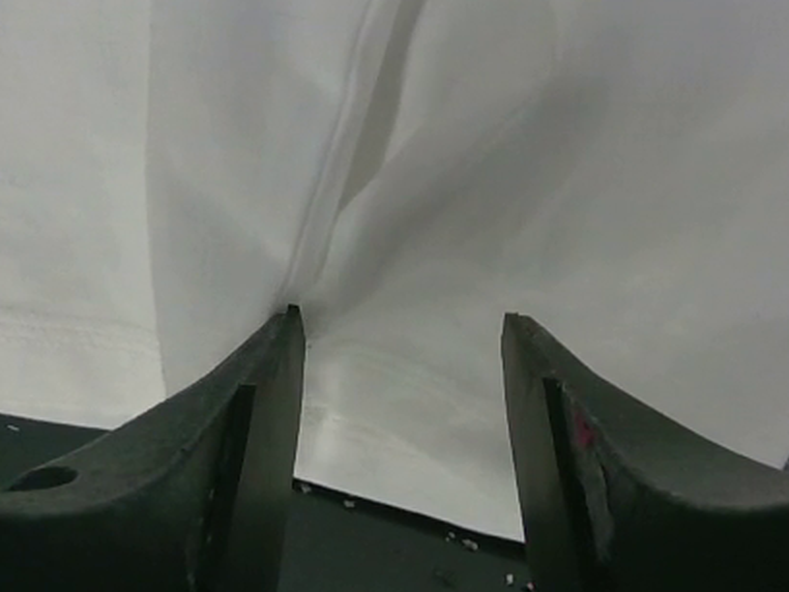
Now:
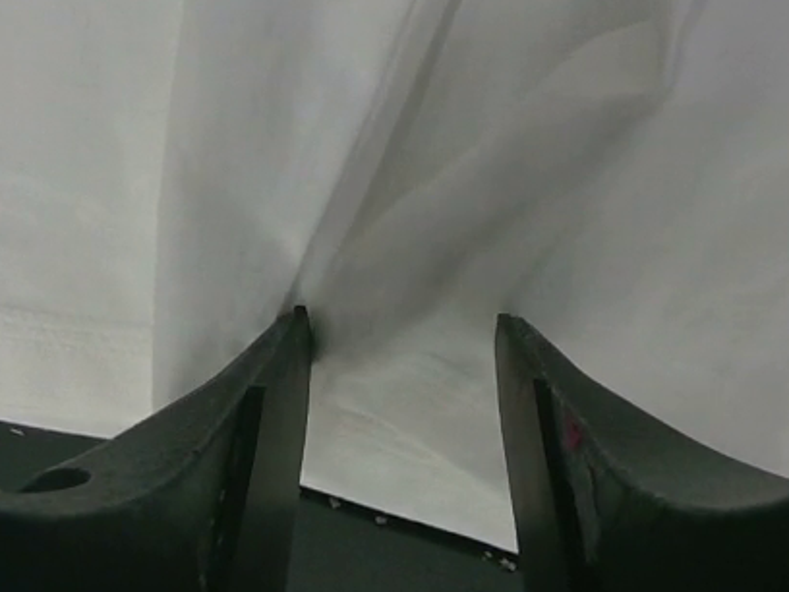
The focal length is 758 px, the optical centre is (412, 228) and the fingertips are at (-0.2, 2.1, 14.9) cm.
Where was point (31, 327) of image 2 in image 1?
[24, 326]
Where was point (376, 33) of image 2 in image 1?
[329, 45]
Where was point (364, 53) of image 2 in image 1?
[326, 64]
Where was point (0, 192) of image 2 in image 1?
out of view
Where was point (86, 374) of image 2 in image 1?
[78, 369]
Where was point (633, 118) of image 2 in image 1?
[561, 115]
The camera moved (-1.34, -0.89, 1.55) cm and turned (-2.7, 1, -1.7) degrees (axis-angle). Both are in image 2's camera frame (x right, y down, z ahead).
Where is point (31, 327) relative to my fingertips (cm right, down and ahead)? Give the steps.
Match in image 1: (24, 326)
Lens distortion: small
Corrected for the turn = (24, 326) rotated by (2.7, -1, 1.7) degrees = (7, 279)
Shift in y = 279 - 327 = -48 px
Pixels from centre = 279 - 228 = 51 px
Depth = (focal length * move down - pixels from centre * move ahead) / shift = (758 * (-0.89) - 51 * 1.55) / (-48) = (-674.62 - 79.05) / (-48) = -753.67 / (-48) = 15.7 cm
Right of the camera = (x - centre x) * depth / focal length = (31 - 412) * 15.7 / 758 = -7.9 cm
Down from the camera = (y - centre y) * depth / focal length = (327 - 228) * 15.7 / 758 = 2.1 cm
From the fingertips = (right, down, depth) - fingertips = (-7.9, 2.1, 15.7) - (-0.2, 2.1, 14.9) = (-7.7, 0.0, 0.8) cm
Between the fingers? no
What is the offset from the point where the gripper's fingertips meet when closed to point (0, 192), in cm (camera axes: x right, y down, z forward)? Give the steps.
Match in image 1: out of view, so can't triangulate
Depth: about 15.3 cm
Right of the camera = (x - centre x) * depth / focal length = (0 - 412) * 15.3 / 758 = -8.3 cm
Down from the camera = (y - centre y) * depth / focal length = (192 - 228) * 15.3 / 758 = -0.7 cm
From the fingertips = (right, down, depth) - fingertips = (-8.3, -0.7, 15.3) - (-0.2, 2.1, 14.9) = (-8.1, -2.8, 0.4) cm
Between the fingers? no
